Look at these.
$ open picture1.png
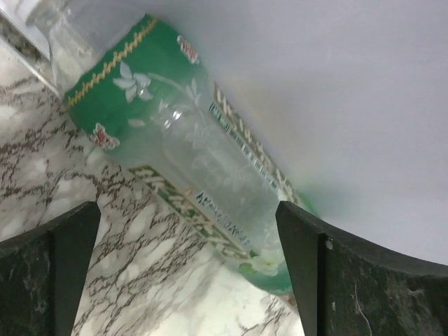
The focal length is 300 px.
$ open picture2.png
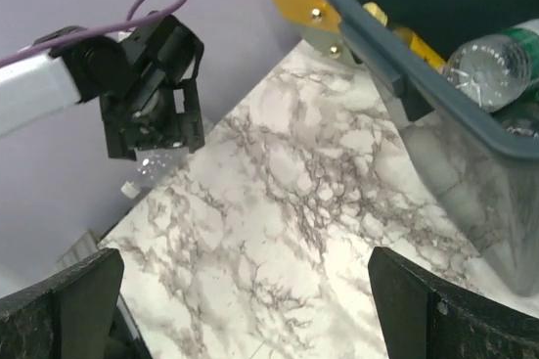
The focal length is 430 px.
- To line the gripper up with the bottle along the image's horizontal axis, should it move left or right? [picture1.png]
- left
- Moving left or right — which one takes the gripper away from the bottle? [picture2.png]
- left
